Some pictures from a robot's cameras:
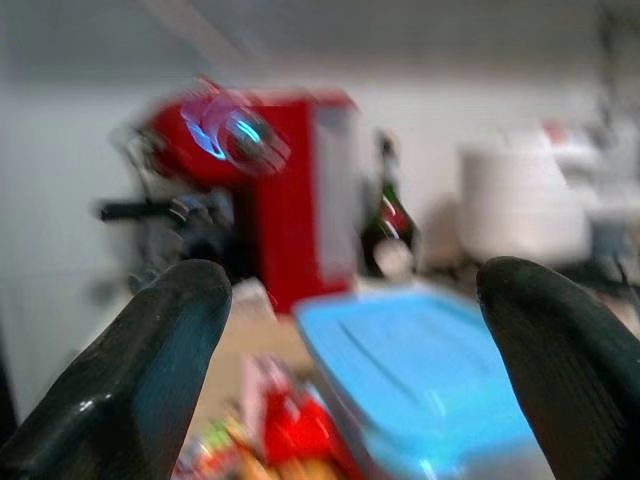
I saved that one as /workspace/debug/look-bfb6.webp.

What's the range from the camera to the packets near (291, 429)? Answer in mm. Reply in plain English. 217 mm.
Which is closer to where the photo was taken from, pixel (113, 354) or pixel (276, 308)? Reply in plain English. Pixel (113, 354) is closer to the camera.
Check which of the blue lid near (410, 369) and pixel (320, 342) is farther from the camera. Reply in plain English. That's pixel (320, 342).
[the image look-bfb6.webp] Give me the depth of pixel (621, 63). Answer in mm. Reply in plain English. Pixel (621, 63) sits about 909 mm away.
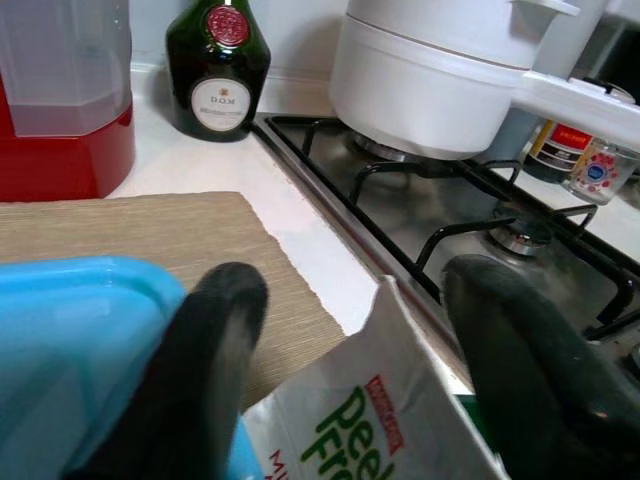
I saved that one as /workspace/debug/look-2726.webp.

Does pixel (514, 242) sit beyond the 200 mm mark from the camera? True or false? True
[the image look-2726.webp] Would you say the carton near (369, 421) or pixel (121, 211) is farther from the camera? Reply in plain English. The farther one is pixel (121, 211).
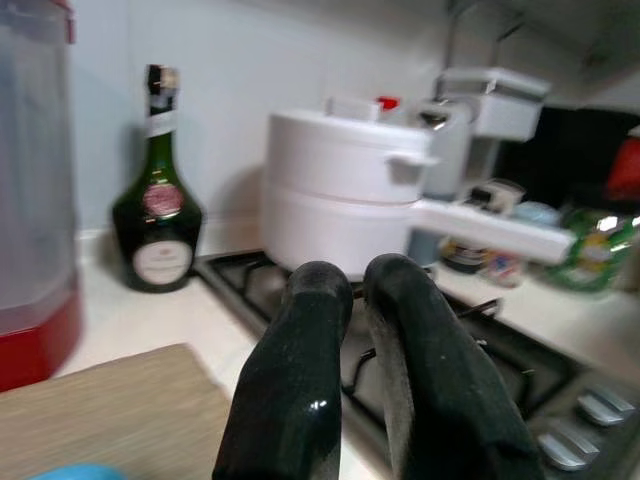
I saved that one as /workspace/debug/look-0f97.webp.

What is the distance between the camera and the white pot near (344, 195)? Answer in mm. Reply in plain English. Maybe 423 mm.
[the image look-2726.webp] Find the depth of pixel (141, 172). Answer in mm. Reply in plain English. Depth: 346 mm.
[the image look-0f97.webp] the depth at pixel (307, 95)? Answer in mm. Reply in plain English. About 646 mm.
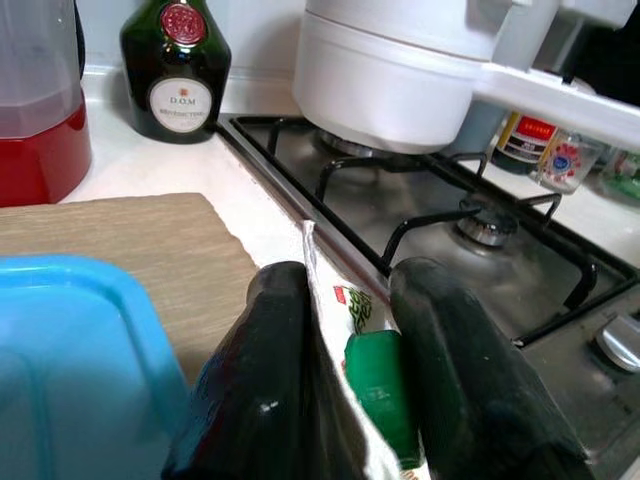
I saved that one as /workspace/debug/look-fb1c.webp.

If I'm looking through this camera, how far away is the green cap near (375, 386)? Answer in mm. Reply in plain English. That's 70 mm.
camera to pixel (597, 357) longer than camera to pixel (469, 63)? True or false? False
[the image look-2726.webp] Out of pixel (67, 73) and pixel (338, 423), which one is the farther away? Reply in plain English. It would be pixel (67, 73).
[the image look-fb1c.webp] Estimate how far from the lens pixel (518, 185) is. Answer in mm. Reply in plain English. About 566 mm.
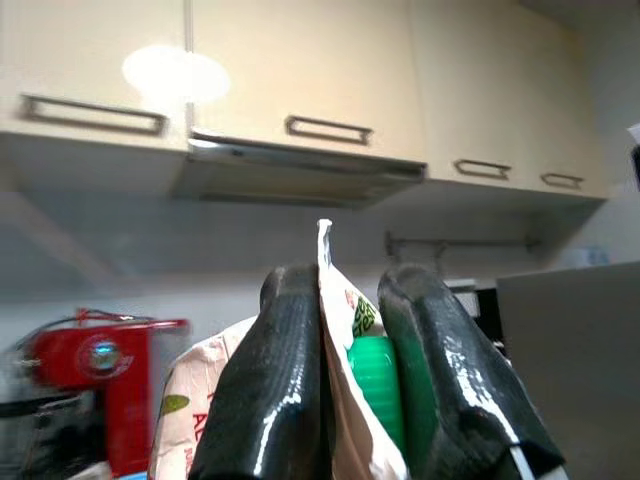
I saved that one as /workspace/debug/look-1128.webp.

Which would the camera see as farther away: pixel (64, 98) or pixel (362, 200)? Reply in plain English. Pixel (362, 200), by depth.
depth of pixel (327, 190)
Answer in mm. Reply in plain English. Approximately 1046 mm.
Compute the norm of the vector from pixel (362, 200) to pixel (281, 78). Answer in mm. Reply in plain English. It comes to 442 mm.
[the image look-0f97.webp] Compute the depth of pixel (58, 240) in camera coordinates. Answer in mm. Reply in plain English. 316 mm.
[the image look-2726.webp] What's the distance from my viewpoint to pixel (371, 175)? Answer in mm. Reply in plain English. Roughly 420 mm.
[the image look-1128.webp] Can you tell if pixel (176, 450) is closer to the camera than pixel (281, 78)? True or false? True
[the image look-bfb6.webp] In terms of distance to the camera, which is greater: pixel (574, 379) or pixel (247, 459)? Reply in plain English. Pixel (247, 459), by depth.
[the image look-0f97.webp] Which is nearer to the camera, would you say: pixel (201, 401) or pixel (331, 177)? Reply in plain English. Pixel (201, 401) is the nearer one.
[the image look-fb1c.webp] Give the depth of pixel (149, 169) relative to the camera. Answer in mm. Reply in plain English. The camera is 363 mm from pixel (149, 169).
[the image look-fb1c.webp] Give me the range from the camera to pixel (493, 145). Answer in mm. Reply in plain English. Roughly 625 mm from the viewpoint.
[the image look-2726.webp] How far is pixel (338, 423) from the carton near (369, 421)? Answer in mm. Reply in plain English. Around 12 mm.
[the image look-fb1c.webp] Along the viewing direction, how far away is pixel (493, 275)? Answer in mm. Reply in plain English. Approximately 320 mm.
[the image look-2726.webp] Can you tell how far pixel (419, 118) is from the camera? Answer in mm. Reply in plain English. Close to 371 mm.
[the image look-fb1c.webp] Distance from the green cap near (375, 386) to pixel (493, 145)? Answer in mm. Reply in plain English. Roughly 636 mm in a straight line.
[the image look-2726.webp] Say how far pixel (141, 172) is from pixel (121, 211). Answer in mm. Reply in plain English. About 72 mm apart.
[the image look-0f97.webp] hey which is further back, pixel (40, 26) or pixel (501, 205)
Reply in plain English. Pixel (501, 205) is further.
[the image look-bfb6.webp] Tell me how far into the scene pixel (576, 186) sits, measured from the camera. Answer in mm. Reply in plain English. 574 mm from the camera.
